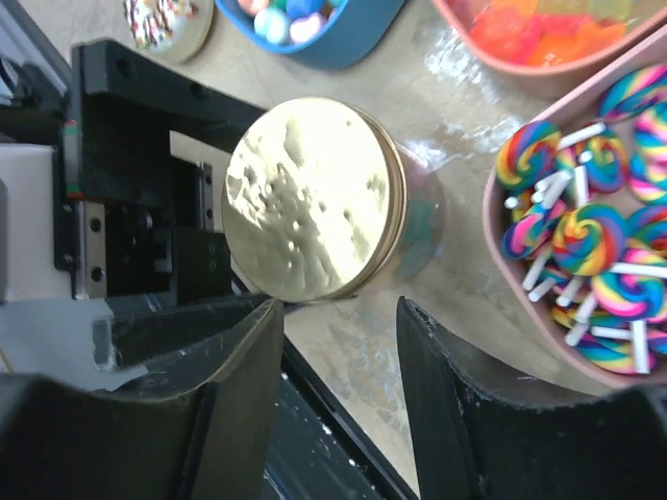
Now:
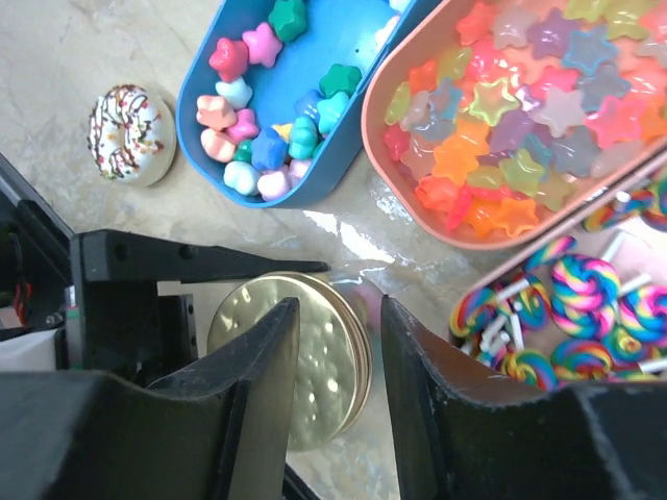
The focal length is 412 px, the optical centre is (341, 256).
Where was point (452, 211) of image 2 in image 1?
[513, 53]
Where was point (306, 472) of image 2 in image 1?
[321, 366]
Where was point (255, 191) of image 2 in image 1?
[287, 38]
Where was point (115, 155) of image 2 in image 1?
[148, 18]
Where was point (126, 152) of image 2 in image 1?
[159, 13]
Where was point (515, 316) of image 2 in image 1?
[580, 167]
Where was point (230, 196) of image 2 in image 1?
[261, 45]
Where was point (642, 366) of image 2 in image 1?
out of view
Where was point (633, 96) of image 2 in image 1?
out of view
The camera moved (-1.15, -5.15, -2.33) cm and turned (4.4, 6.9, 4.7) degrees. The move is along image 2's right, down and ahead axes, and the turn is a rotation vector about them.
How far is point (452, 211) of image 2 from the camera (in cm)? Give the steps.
In image 1: (513, 53)
Lens distortion: small
Corrected for the turn = (513, 53) rotated by (-4.4, -6.9, -4.7) degrees = (438, 87)
Disparity in y = 87 − 211 = -124 px
Pixels from centre = 87 − 256 = -169 px
Depth = (focal length × move down − pixels from centre × move ahead) / disparity = (412 × (-5.15) − (-169) × (-2.33)) / (-124) = (-2121.8 − 393.77) / (-124) = -2515.57 / (-124) = 20.3 cm
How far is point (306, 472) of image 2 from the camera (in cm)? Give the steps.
In image 1: (321, 366)
Lens distortion: small
Corrected for the turn = (321, 366) rotated by (-4.4, -6.9, -4.7) degrees = (280, 406)
Disparity in y = 406 − 472 = -66 px
Pixels from centre = 406 − 256 = 150 px
Depth = (focal length × move down − pixels from centre × move ahead) / disparity = (412 × (-5.15) − 150 × (-2.33)) / (-66) = (-2121.8 − (-349.5)) / (-66) = -1772.3 / (-66) = 26.9 cm
